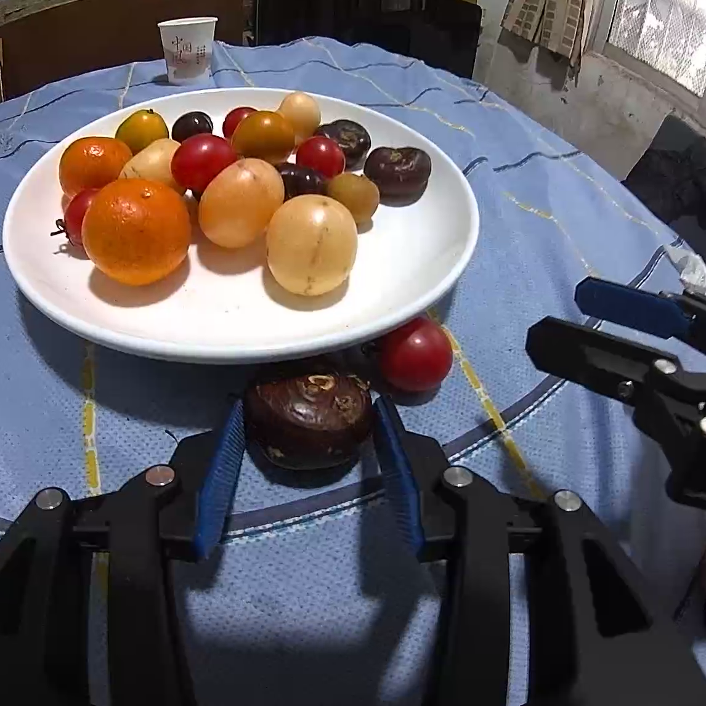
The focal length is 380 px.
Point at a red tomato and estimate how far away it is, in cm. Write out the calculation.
Location: (415, 353)
Opposite edges: (380, 378), (449, 341)
Span in pixels = sqrt((449 - 380)^2 + (378 - 341)^2) = 78 px
Physical span: about 2.9 cm
Distance from the camera = focal length * physical span / span in pixels = 380 * 2.9 / 78 = 14.1 cm
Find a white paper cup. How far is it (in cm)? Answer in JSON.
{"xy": [188, 50], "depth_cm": 35.0}
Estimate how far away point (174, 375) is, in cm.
14.0
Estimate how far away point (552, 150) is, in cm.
34.0
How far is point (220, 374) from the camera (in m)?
0.142
